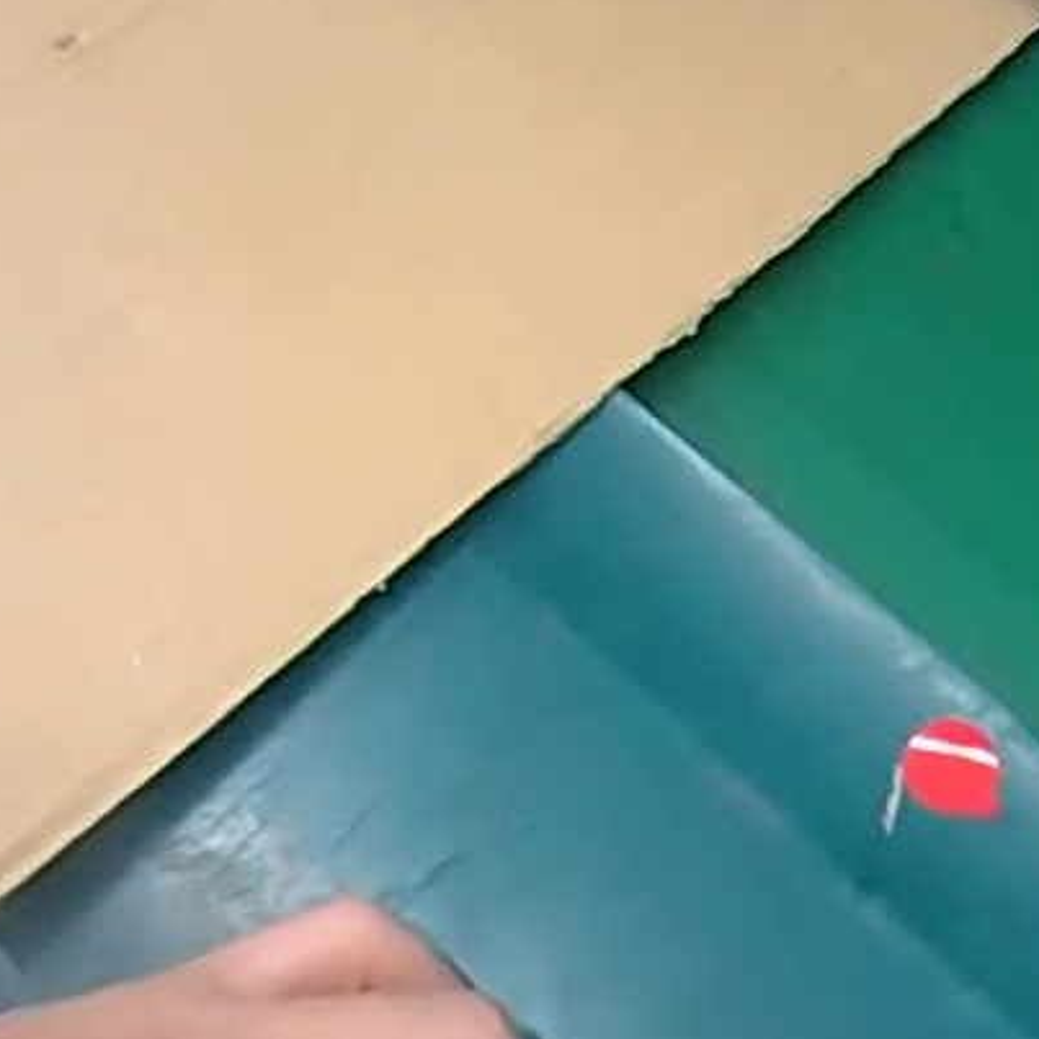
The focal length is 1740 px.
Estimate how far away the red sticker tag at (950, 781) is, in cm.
30.2
